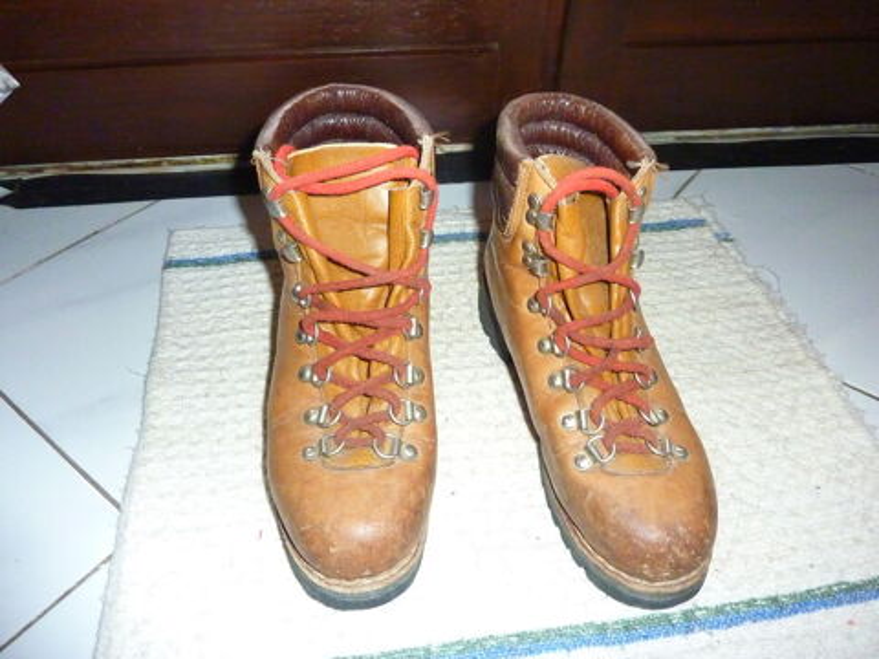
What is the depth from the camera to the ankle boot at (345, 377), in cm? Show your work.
Opposite edges: (342, 83), (362, 605)
Real span across the view ≈ 33.1 cm
Span in pixels = √((362 - 342)² + (605 - 83)²) = 522 px
Focal length ≈ 630 px
Distance from the camera = focal length · real span / span in pixels = 630 · 33.1 / 522 = 39.9 cm
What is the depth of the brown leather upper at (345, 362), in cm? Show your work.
Opposite edges: (342, 83), (361, 581)
Real span across the view ≈ 31.6 cm
Span in pixels = √((361 - 342)² + (581 - 83)²) = 498 px
Distance from the camera = focal length · real span / span in pixels = 630 · 31.6 / 498 = 40.0 cm
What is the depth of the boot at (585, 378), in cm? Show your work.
Opposite edges: (556, 91), (639, 605)
Real span across the view ≈ 32.9 cm
Span in pixels = √((639 - 556)² + (605 - 91)²) = 521 px
Distance from the camera = focal length · real span / span in pixels = 630 · 32.9 / 521 = 39.8 cm
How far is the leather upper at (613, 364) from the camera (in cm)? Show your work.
Opposite edges: (551, 90), (631, 576)
Real span across the view ≈ 31.1 cm
Span in pixels = √((631 - 551)² + (576 - 90)²) = 493 px
Distance from the camera = focal length · real span / span in pixels = 630 · 31.1 / 493 = 39.7 cm
